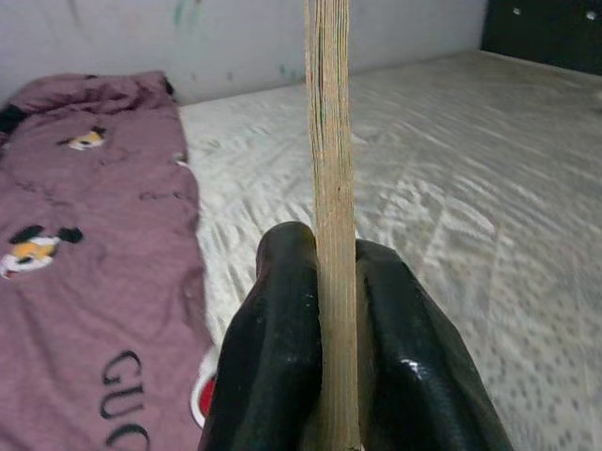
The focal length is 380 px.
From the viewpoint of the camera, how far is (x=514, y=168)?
756mm

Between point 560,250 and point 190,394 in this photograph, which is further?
point 560,250

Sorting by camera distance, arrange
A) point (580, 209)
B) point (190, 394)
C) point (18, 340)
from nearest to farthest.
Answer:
point (190, 394), point (18, 340), point (580, 209)

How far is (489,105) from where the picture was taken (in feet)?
3.455

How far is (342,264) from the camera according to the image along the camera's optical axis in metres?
0.078

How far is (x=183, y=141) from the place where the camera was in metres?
0.963

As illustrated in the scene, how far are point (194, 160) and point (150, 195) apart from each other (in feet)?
0.666

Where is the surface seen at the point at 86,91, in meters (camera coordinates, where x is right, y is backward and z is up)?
(-0.622, -1.086, 0.379)

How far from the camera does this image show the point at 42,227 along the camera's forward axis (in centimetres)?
67.5

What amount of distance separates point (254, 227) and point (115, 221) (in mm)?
246

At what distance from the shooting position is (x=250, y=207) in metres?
0.713

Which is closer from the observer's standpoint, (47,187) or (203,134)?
(47,187)

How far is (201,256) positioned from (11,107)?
0.870 m

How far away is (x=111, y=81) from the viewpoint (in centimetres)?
110.9

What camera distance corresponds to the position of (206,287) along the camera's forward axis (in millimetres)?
547

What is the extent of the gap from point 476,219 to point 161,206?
1.809 feet

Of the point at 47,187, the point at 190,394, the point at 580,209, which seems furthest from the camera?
the point at 47,187

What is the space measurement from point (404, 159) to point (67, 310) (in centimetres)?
67.1

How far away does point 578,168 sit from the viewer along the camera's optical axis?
2.425 feet

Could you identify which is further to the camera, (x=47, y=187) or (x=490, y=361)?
(x=47, y=187)

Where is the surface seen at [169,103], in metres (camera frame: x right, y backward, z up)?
(-0.404, -1.149, 0.364)

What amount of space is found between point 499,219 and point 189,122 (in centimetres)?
87.0

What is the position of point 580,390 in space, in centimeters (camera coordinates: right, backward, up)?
(28.1, -38.3, -16.9)
